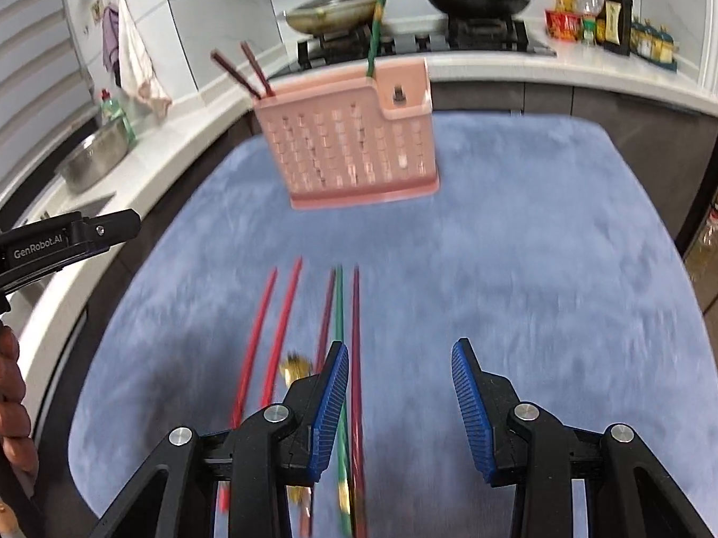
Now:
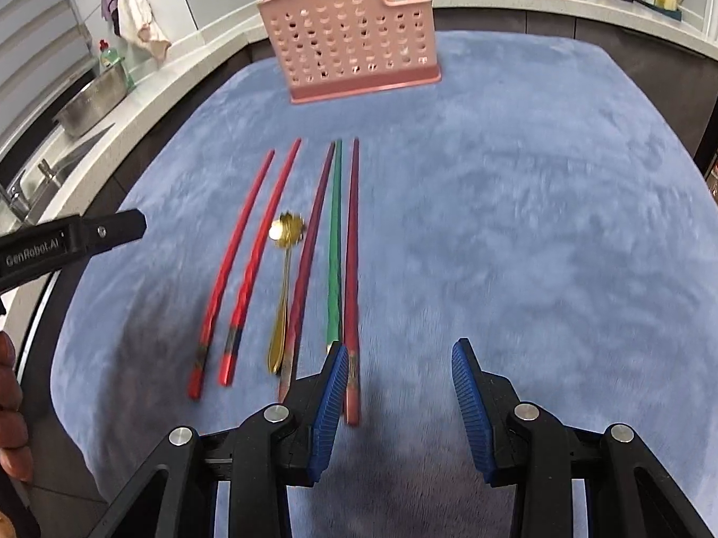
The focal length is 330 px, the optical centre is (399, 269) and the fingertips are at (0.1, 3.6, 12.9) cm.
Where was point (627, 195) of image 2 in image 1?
[613, 329]
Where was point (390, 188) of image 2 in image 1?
[390, 330]
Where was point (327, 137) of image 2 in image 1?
[328, 260]
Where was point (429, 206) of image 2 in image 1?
[425, 354]
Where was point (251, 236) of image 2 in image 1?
[262, 370]
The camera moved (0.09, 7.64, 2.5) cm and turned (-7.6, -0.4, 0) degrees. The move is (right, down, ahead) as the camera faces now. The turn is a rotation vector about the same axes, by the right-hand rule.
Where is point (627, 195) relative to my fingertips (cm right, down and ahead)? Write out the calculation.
In image 1: (613, 329)
Lens distortion: too large to triangulate
Estimated depth ≈ 20.8 cm
Right of the camera ≈ 17.8 cm
Down from the camera ≈ -5.8 cm
From the fingertips = (right, down, depth) − fingertips = (17.8, -5.8, 20.8) − (0.1, 3.6, 12.9) = (17.7, -9.4, 7.9) cm
Is that point where the fingertips would close? no
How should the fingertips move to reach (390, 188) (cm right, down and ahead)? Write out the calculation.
In image 1: (390, 330)
Lens distortion: small
With the camera's turn undone = (390, 330) rotated by (7.6, 0.4, 0) degrees = (392, 286)
Disparity in y = 286 − 188 = 98 px
Pixels from centre = 286 − 269 = 17 px
Depth = (focal length × move down − pixels from centre × move ahead) ÷ disparity = (330 × 7.64 − 17 × 2.5) ÷ 98 = (2521.2 − 42.5) ÷ 98 = 2478.7 ÷ 98 = 25.3 cm
Right of the camera ≈ -0.7 cm
Down from the camera ≈ -6.4 cm
From the fingertips = (right, down, depth) − fingertips = (-0.7, -6.4, 25.3) − (0.1, 3.6, 12.9) = (-0.8, -10.0, 12.4) cm
Is that point where the fingertips would close? no
